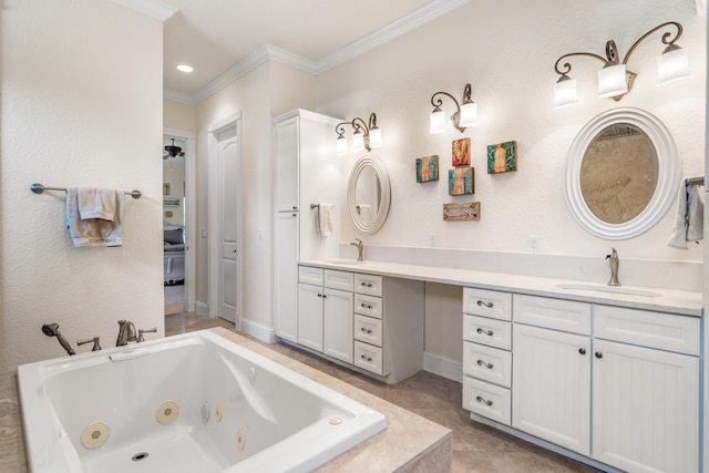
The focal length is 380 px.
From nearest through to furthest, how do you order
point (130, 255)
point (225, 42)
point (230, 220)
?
point (130, 255)
point (225, 42)
point (230, 220)

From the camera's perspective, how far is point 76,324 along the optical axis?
2490mm

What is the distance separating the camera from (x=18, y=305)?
2297 mm

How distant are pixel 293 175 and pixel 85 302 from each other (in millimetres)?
1853

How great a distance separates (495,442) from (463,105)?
6.79 ft

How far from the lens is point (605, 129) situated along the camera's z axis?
2.10 metres

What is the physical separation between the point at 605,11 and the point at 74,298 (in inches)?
144

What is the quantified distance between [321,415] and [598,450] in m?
1.29

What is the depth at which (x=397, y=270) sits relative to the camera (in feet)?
8.77

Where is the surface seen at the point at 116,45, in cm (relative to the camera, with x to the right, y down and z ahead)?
(-167, -134, 266)

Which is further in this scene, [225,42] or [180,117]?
[180,117]

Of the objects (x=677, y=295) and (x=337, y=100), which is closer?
(x=677, y=295)

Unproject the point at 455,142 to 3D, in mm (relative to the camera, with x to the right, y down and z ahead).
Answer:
(733, -681, 2734)

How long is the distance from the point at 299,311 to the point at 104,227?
63.8 inches

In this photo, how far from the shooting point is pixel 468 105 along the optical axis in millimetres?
2553

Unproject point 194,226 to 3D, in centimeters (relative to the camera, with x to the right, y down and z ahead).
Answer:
(-207, -13, 488)

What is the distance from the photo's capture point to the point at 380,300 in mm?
2678

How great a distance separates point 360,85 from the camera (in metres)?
3.53

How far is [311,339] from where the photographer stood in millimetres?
3229

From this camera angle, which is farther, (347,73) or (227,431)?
(347,73)

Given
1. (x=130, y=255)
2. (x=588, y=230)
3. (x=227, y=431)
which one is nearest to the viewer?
(x=227, y=431)

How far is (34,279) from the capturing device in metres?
2.34

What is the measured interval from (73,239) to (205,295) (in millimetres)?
2565
